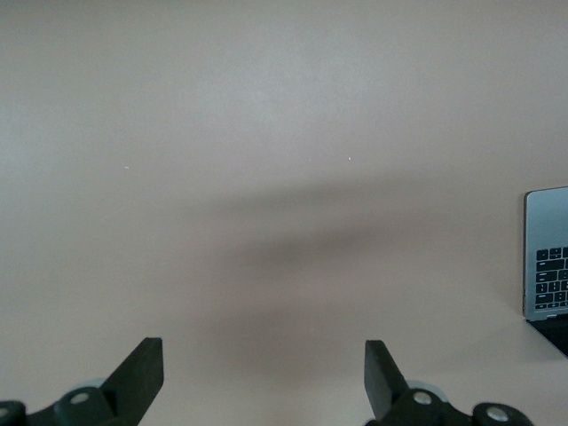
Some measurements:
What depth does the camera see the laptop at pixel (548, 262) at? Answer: Approximately 51.9 cm.
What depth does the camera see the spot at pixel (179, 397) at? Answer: Approximately 59.6 cm.
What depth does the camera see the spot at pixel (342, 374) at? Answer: Approximately 57.7 cm.
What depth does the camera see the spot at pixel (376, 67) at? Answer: Approximately 46.6 cm.
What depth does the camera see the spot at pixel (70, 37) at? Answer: Approximately 46.6 cm.
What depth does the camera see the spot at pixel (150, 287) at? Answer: Approximately 54.9 cm.
